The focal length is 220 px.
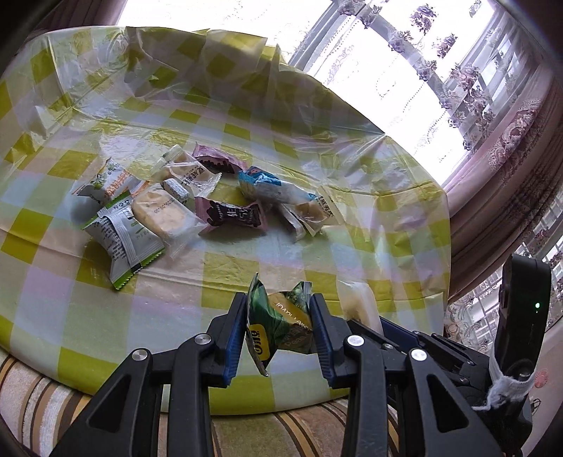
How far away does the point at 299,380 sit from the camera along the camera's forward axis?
0.525 ft

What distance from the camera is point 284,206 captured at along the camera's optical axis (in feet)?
0.93

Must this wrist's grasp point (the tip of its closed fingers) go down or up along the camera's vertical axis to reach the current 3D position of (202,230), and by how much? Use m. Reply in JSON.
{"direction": "up", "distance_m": 0.047}

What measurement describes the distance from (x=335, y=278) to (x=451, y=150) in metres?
1.08

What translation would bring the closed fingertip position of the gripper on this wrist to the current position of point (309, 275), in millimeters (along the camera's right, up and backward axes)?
(36, -2, -114)

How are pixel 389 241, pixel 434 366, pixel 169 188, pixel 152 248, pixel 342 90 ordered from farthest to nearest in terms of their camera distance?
pixel 342 90, pixel 389 241, pixel 169 188, pixel 152 248, pixel 434 366

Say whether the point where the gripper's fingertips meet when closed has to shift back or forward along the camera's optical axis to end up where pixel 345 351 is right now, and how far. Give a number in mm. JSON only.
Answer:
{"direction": "back", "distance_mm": 59}

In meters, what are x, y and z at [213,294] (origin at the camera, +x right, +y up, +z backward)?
(-0.055, -0.043, -0.175)

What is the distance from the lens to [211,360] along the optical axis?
0.226 ft

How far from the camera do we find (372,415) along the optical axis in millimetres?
41

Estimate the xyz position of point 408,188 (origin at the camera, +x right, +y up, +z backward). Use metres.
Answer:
(0.307, 0.129, -0.431)

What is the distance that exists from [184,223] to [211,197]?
7.1 cm

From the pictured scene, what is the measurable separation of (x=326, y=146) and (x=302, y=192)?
32.2 cm

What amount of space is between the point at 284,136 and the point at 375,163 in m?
0.24

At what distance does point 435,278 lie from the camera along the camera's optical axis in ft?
1.13

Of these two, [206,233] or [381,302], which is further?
[381,302]

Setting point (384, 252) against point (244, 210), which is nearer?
point (244, 210)

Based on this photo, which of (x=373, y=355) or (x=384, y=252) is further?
(x=384, y=252)

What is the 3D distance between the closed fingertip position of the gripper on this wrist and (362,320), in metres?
0.08

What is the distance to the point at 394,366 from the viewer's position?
62mm

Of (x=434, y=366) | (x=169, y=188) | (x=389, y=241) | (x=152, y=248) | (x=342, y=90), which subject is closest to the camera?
(x=434, y=366)

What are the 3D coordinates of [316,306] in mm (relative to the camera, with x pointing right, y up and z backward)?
(19, -31, -103)

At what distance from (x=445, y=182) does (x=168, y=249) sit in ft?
4.31

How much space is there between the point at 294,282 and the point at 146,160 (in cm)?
23.6

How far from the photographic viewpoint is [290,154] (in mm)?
437

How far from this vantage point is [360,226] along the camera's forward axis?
0.38m

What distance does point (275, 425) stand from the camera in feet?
0.40
